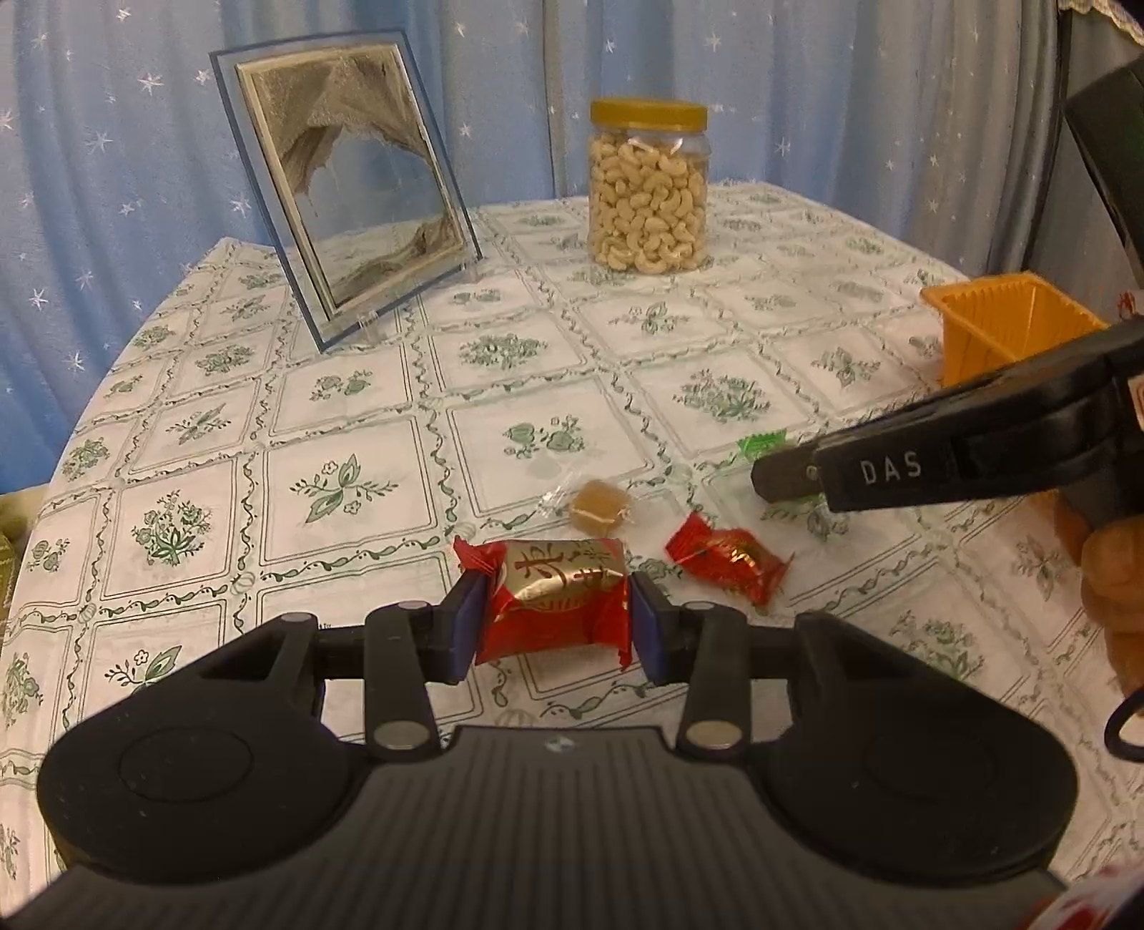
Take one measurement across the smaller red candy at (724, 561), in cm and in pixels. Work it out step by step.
True size ~ 2.3 cm
Edges: (713, 585), (740, 528)
Apparent size = sqrt((740 - 713)**2 + (585 - 528)**2) = 63 px
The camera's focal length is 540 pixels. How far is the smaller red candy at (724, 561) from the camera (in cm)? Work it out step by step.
Distance = focal length * true size / apparent size = 540 * 2.3 / 63 = 19.7 cm
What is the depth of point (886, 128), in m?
0.669
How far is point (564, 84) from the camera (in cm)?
54.3
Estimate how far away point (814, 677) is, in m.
0.071
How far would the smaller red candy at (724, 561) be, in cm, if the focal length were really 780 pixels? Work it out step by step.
Distance = focal length * true size / apparent size = 780 * 2.3 / 63 = 28.5 cm
